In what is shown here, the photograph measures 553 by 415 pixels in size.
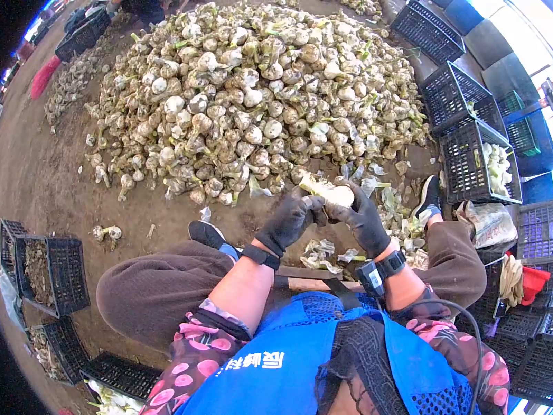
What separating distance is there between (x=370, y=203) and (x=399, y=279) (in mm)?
150

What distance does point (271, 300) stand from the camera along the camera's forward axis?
0.367 m

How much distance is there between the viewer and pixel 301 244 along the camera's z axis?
2.173 ft

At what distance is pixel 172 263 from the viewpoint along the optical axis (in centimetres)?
34.6

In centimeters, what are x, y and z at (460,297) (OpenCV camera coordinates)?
(41.9, 21.3, 32.2)

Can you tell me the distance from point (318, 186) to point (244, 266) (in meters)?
0.189

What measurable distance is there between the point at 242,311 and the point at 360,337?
200mm

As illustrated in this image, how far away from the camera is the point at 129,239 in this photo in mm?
613

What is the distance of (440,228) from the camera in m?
0.536

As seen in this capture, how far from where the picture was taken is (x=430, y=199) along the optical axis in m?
0.684

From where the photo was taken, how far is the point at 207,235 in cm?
61.3

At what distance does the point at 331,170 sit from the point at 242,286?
0.514 meters

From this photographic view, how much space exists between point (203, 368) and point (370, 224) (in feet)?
1.093

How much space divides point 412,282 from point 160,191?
2.487ft

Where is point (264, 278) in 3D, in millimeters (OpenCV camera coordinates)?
(-21, 115, 336)

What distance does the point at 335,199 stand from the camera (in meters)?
0.366

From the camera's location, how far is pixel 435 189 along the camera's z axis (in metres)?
0.694

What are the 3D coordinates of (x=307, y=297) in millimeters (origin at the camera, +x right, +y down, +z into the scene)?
(51, 158, 346)
